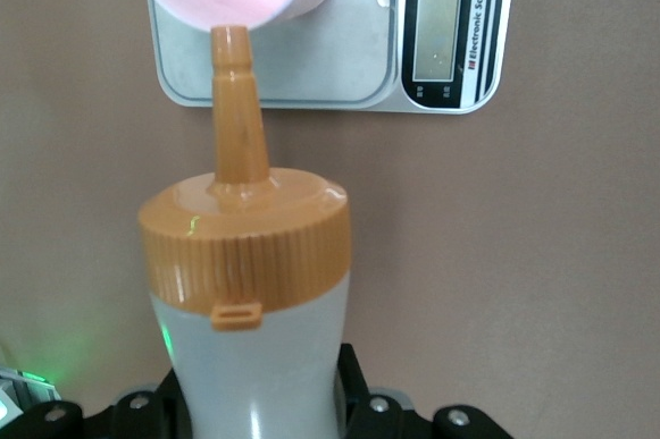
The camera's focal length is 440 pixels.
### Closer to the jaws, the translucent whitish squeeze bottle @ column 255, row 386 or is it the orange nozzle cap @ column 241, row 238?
the translucent whitish squeeze bottle

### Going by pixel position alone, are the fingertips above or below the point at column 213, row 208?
below

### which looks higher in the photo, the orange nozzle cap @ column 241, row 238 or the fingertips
the orange nozzle cap @ column 241, row 238

